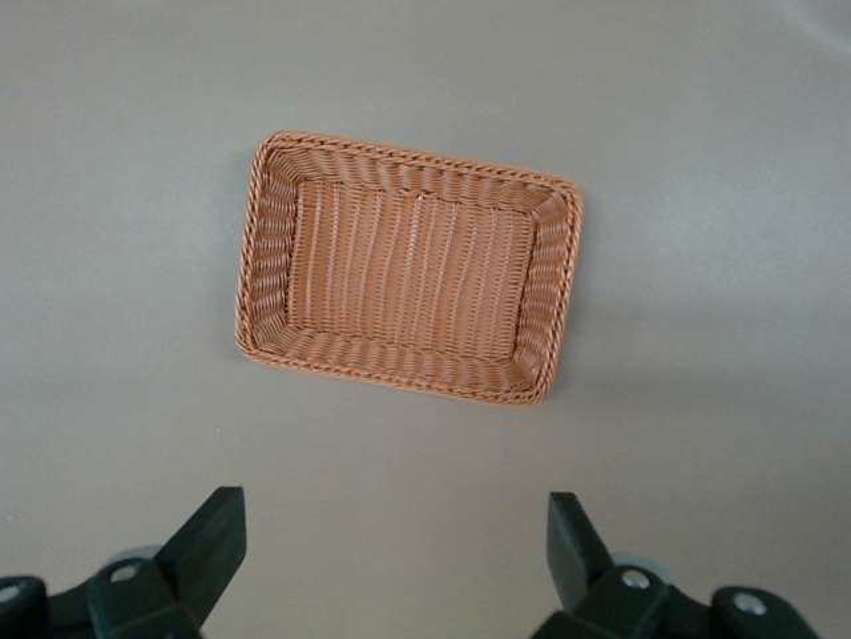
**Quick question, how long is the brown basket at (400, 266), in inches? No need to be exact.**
14 inches

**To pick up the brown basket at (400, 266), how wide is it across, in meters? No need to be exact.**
0.24 meters

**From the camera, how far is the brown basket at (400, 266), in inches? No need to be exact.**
24 inches

